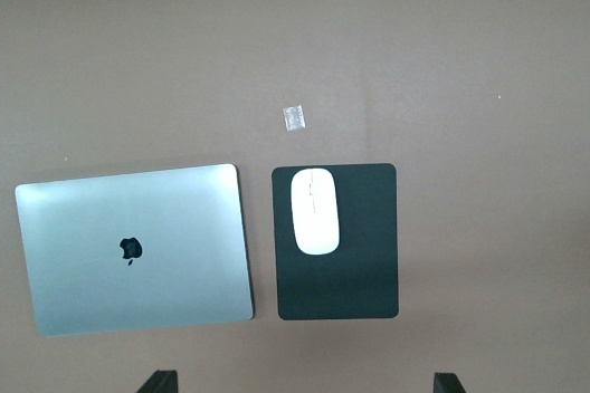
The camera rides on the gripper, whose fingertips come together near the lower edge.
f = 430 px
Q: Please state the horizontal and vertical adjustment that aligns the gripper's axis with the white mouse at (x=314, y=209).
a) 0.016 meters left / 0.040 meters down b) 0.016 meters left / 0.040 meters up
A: b)
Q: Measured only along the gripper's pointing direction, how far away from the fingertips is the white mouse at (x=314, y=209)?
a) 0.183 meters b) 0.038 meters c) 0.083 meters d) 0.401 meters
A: d)
